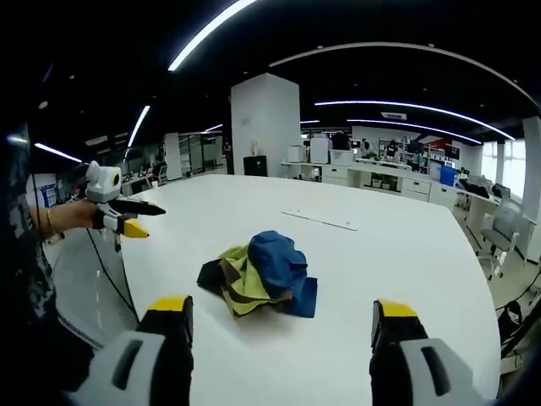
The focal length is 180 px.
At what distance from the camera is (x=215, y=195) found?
37.72 inches

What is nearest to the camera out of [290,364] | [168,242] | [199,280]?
[290,364]

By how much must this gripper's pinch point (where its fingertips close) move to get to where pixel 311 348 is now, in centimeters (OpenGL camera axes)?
(3.2, -12.2, -6.2)

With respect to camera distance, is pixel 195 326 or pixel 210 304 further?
pixel 210 304

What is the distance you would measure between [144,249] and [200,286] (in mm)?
304

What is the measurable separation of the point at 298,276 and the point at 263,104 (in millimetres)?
3175

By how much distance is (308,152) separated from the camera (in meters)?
2.680

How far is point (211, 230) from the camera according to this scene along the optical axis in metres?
0.551

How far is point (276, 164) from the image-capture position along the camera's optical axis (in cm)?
309.5

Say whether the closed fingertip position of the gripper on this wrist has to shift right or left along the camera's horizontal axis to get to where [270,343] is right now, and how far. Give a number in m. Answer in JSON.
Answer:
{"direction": "left", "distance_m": 0.024}

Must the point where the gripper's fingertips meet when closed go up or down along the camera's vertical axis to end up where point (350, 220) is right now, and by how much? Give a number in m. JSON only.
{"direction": "up", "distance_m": 0.044}

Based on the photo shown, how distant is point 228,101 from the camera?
354.9 cm

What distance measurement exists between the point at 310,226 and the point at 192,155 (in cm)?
605.7

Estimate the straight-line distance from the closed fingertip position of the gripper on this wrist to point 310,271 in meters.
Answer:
0.243

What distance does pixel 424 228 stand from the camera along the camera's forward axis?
1.543ft

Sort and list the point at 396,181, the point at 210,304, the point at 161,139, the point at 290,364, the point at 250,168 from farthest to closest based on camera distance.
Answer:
the point at 161,139, the point at 396,181, the point at 250,168, the point at 210,304, the point at 290,364

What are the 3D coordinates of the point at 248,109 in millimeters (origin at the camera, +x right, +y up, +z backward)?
(-571, 2014, -2871)

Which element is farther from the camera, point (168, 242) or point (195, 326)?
point (168, 242)

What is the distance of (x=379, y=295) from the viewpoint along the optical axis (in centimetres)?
26.6

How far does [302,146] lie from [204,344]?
2.815 metres

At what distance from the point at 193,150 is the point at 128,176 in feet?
7.957

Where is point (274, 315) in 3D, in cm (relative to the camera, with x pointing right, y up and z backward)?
(-0.8, -15.5, -25.4)

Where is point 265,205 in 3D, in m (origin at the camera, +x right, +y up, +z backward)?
(-0.061, 0.047, -0.747)

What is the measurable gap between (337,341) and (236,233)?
41.3cm

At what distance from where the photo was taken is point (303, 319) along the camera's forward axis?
0.796 ft

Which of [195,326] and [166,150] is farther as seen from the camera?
[166,150]

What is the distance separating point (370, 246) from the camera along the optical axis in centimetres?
42.3
